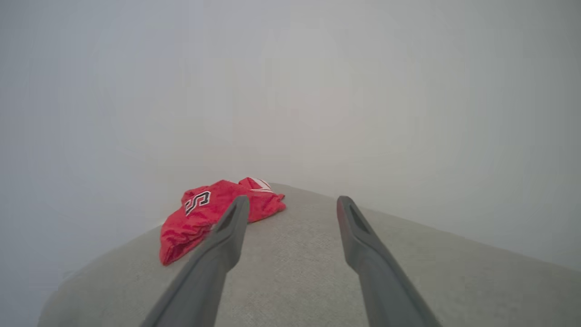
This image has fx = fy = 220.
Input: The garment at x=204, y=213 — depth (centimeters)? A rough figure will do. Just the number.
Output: 38
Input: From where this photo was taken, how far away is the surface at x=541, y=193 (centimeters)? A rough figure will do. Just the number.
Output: 37
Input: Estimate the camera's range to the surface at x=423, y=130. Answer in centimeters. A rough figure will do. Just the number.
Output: 47
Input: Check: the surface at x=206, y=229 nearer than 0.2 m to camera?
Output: no
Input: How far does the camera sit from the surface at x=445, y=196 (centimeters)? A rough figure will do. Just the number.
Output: 47
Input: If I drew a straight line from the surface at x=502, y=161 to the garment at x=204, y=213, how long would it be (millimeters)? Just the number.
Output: 545
